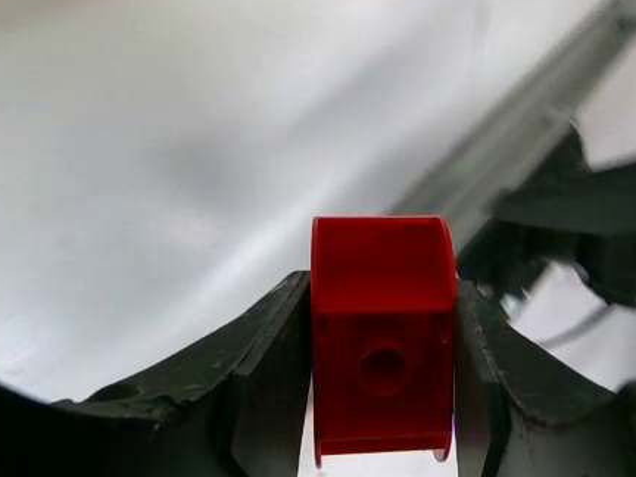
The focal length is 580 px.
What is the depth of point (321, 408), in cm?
13.4
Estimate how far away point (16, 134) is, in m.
0.231
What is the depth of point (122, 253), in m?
0.270
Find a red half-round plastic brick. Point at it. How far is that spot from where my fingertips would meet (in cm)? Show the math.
Where the fingertips would meet: pixel (381, 289), depth ≈ 14.9 cm
Red half-round plastic brick: pixel (383, 271), depth ≈ 13.8 cm
Forward = object depth − fingertip depth = 13.8 − 14.9 = -1.1 cm
Right of the fingertips ≈ 0.1 cm
Down from the fingertips ≈ -0.5 cm
Total distance = √(forward² + right² + down²) = √((-1.1)² + 0.1² + (-0.5)²) = 1.2 cm
